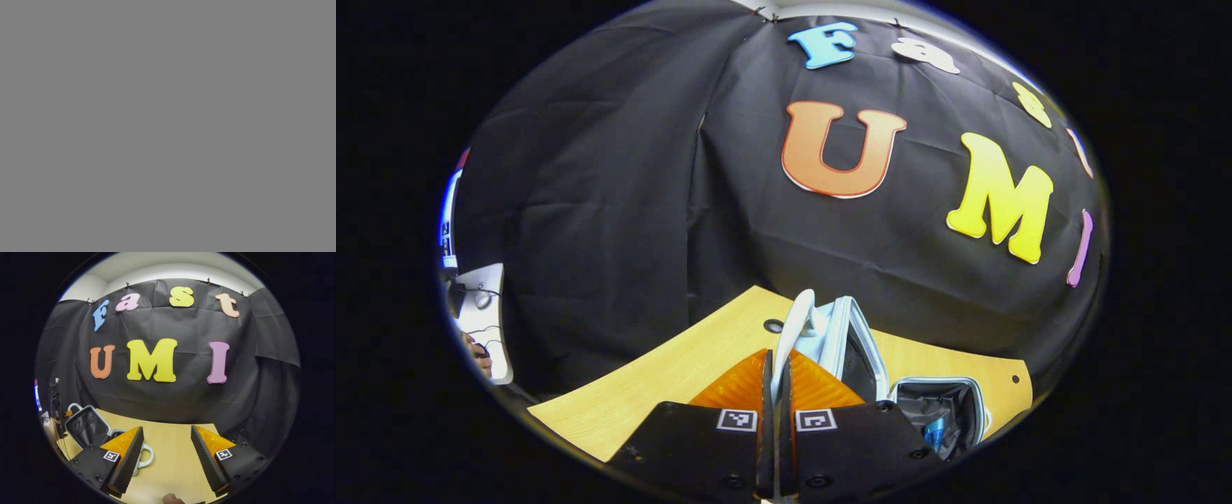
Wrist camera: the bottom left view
Input: Kindly provide the distance between the surface at (190, 341) and the pale wood-grain counter near (170, 462). Tell me briefly.
Output: They're about 829 mm apart.
Input: If you stretched a string from the surface at (146, 312) straight to the surface at (241, 439), how long would it be? Tell me briefly.
Output: Looks like 1534 mm.
Input: Depth of the pale wood-grain counter near (170, 462) from the viewer? Tell me briefly.
Output: Roughly 450 mm.
Input: distance camera the surface at (241, 439)
Tell me briefly.
Output: It's roughly 823 mm from the lens.
Input: camera to the surface at (146, 312) distance pls
Tell me briefly.
Output: About 708 mm.
Input: Of the surface at (67, 386) and the surface at (190, 341), which one is farther from the camera? Tell me briefly.
Output: I'd go with the surface at (67, 386).
Input: If I'm looking through this camera, how far away is the surface at (188, 304)? Tell me briefly.
Output: 674 mm or so.
